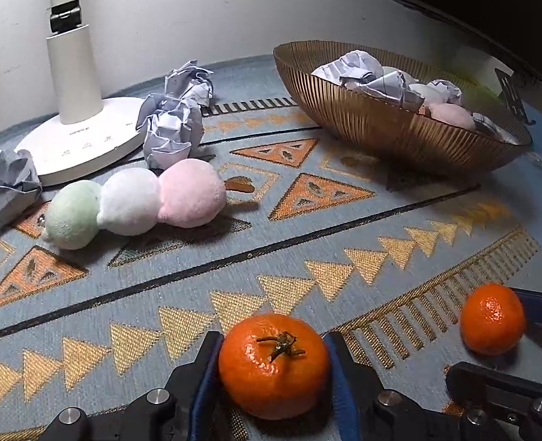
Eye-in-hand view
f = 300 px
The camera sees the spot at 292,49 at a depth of 30.1 centimetres.
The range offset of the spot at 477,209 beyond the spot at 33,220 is 4.9 centimetres.
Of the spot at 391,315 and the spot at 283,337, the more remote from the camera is the spot at 391,315.
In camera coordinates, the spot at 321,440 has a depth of 9.5 centimetres.
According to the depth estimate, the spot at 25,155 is 17.6 centimetres from the camera.
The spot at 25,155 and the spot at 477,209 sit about 37.5 centimetres from each other.
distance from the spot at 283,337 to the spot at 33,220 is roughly 20.1 centimetres
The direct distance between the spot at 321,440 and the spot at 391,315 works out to 7.4 centimetres.
